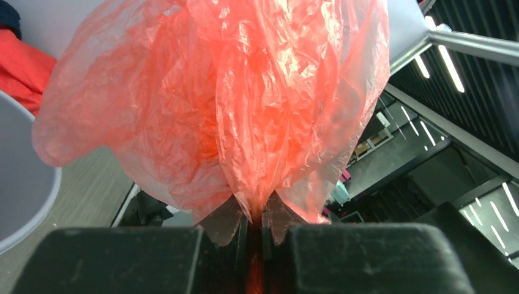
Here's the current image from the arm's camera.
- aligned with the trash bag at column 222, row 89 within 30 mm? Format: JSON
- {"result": false}
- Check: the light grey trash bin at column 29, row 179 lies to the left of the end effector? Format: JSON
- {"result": true}
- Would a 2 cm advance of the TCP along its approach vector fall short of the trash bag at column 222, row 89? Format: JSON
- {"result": false}
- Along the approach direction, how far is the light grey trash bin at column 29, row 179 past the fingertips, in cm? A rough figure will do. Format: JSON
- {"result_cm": 10}
